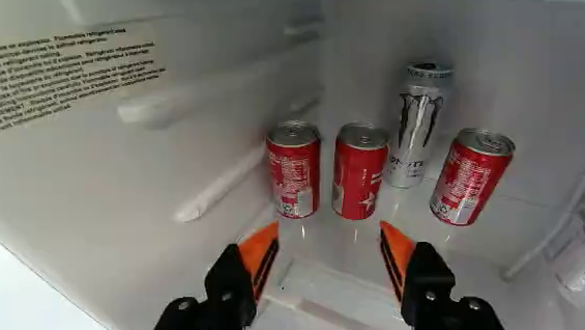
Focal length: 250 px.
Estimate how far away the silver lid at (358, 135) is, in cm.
26.5
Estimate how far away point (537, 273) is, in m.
0.359
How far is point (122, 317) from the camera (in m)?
0.176
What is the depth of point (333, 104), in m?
0.382
